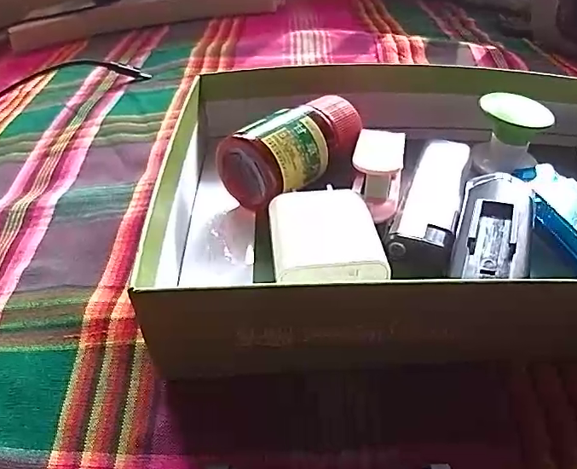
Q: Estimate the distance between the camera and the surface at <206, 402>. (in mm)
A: 140 mm.
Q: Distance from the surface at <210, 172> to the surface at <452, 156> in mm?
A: 103 mm.
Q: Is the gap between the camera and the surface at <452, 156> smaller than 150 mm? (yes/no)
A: No.
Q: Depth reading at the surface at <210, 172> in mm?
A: 228 mm.
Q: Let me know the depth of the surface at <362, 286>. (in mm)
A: 121 mm.
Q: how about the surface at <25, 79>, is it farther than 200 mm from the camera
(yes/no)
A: Yes.
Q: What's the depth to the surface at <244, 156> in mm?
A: 189 mm.
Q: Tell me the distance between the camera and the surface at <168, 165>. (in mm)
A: 174 mm.
